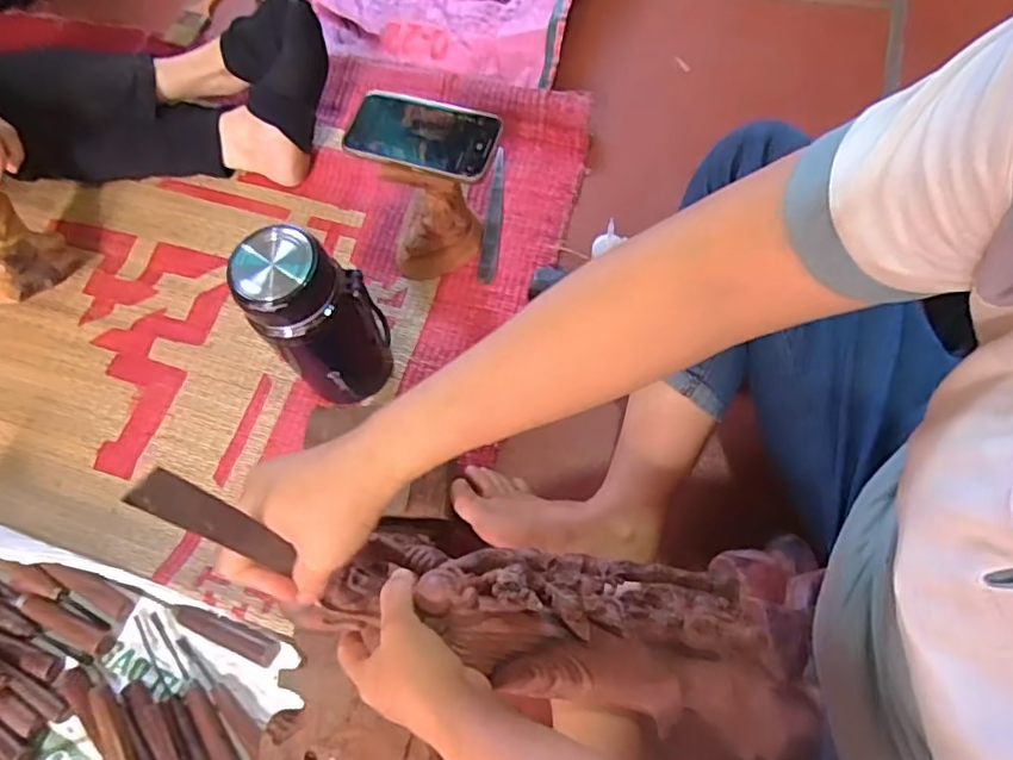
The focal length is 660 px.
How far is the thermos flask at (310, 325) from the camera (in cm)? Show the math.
Edges: (243, 238), (386, 382)
Actual span parallel to the image plane ≈ 19.8 cm
Span in pixels = √((386 - 243)² + (382 - 238)²) = 203 px
Distance = focal length · actual span / span in pixels = 660 · 19.8 / 203 = 64.4 cm
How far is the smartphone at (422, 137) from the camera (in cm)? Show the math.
Edges: (352, 120), (493, 155)
Actual span parallel to the image plane ≈ 14.2 cm
Span in pixels = √((493 - 352)² + (155 - 120)²) = 145 px
Distance = focal length · actual span / span in pixels = 660 · 14.2 / 145 = 64.6 cm
